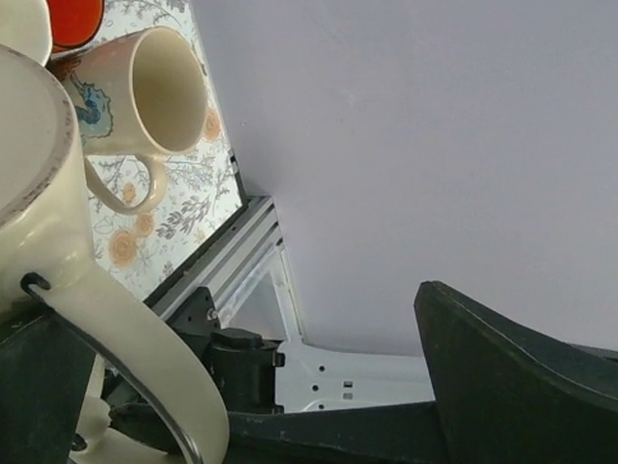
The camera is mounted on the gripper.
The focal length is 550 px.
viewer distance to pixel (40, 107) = 12 centimeters
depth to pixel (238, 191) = 78 centimeters
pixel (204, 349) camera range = 54 centimeters
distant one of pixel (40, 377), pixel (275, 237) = pixel (275, 237)
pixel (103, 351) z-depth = 11 centimeters
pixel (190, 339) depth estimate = 55 centimeters
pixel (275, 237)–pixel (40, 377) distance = 74 centimeters
